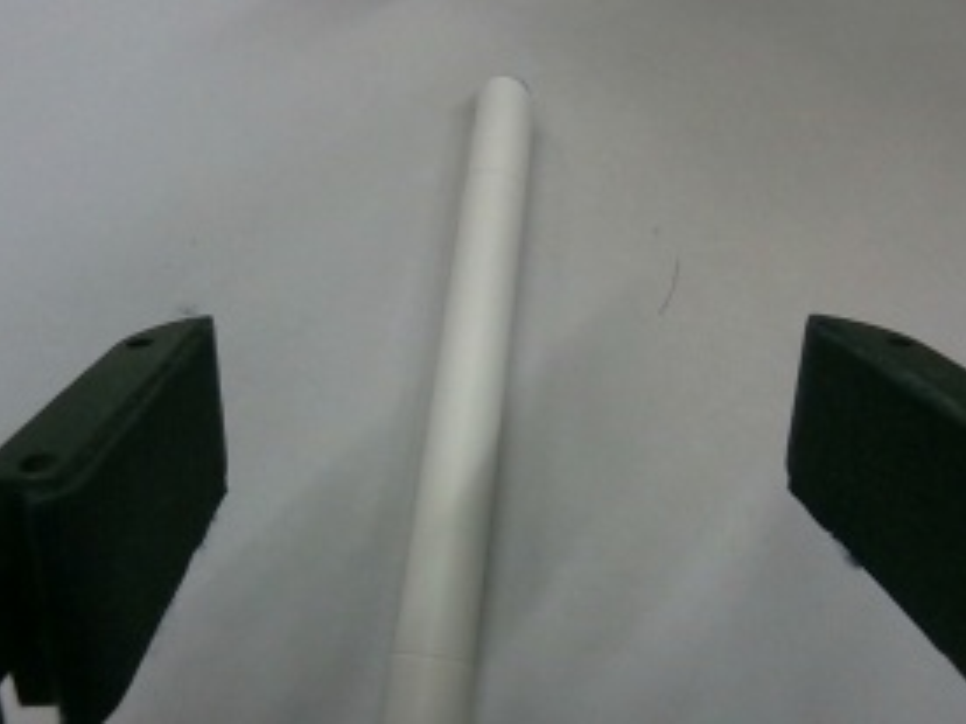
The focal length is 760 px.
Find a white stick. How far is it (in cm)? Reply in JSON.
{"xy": [428, 680], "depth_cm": 11.4}
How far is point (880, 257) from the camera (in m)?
0.166
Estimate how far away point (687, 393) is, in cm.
14.5
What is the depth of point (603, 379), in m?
0.145
